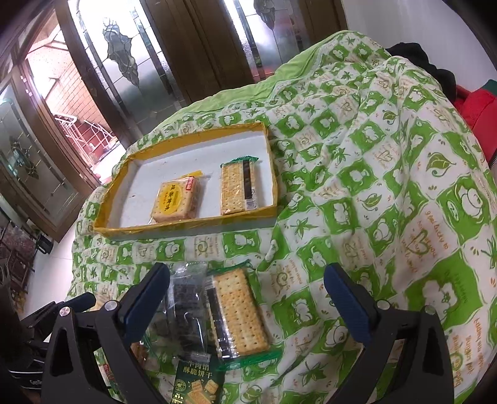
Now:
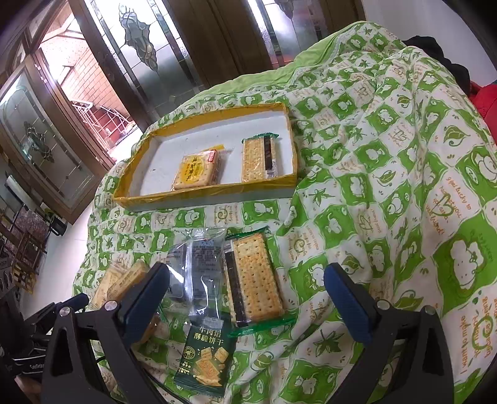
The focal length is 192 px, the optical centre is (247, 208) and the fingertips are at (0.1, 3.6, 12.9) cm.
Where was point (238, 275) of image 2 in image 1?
[221, 312]
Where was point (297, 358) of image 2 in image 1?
[284, 389]
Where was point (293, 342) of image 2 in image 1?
[279, 375]
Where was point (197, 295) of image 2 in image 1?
[182, 332]
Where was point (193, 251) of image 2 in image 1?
[175, 289]
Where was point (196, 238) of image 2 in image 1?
[176, 275]
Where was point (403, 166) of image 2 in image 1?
[389, 189]
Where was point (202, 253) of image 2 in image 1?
[183, 291]
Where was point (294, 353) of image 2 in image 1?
[281, 385]
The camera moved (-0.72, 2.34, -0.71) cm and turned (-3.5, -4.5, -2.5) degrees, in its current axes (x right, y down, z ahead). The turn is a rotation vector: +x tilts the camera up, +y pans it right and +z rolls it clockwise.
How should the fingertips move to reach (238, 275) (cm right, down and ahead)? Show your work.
Match in image 1: (221, 312)
Lens distortion: too large to triangulate
Estimated depth ~ 17.5 cm
Right of the camera ~ -0.8 cm
Down from the camera ~ 6.4 cm
Offset = (right, down, depth) - fingertips = (-0.8, 6.4, 17.5) - (0.1, 3.6, 12.9) = (-0.9, 2.8, 4.6) cm
Would closing now pinch that exact spot? no
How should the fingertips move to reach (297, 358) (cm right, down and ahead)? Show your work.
Match in image 1: (284, 389)
Lens distortion: too large to triangulate
Estimated depth ~ 11.0 cm
Right of the camera ~ 3.8 cm
Down from the camera ~ 11.5 cm
Offset = (right, down, depth) - fingertips = (3.8, 11.5, 11.0) - (0.1, 3.6, 12.9) = (3.7, 7.9, -1.9) cm
Would closing now pinch that exact spot? no
